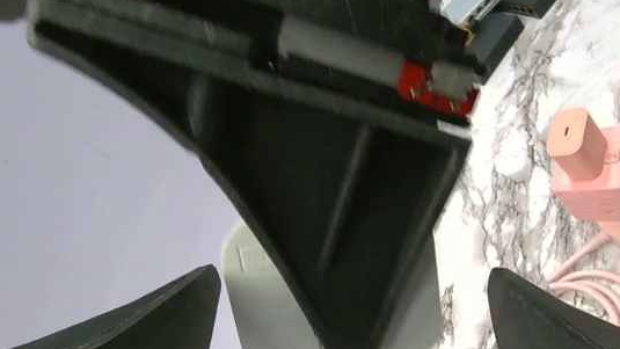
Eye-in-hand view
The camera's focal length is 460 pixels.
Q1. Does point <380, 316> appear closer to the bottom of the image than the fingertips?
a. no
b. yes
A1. b.

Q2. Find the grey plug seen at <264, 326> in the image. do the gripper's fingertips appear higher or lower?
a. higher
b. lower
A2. a.

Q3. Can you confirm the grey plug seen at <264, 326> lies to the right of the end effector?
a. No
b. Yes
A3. a.

